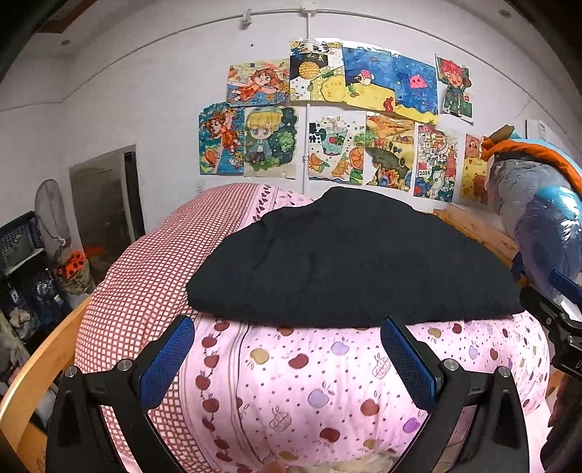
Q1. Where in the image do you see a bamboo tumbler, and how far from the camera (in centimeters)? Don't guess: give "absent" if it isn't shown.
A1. absent

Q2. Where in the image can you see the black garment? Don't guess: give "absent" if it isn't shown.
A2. (346, 266)

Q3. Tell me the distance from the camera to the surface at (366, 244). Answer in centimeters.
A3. about 24.8 cm

